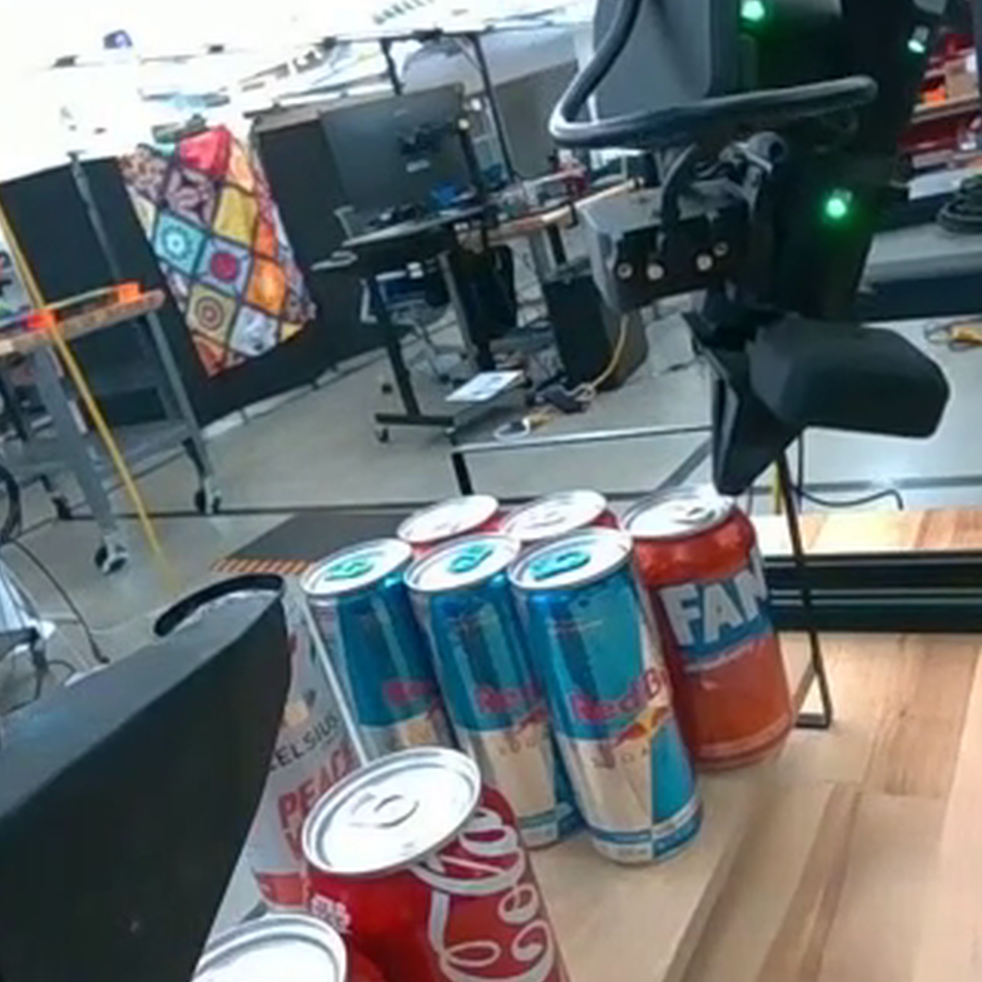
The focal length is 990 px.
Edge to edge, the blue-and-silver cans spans 2.0 in.
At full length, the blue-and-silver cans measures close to 5.5 in.
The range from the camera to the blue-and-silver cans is 15.8 in.
